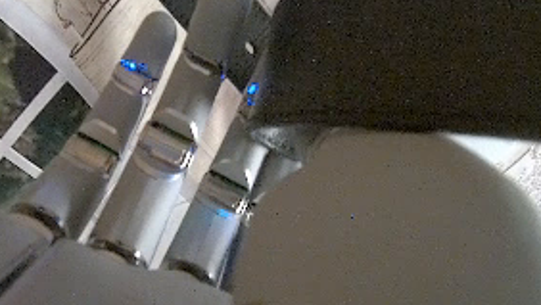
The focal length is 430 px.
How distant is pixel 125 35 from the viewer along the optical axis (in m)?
0.340

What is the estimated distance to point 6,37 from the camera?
333mm

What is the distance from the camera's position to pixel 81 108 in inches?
14.62

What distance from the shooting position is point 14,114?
35.6 cm

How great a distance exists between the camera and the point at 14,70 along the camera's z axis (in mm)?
344

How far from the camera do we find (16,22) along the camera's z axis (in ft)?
1.090
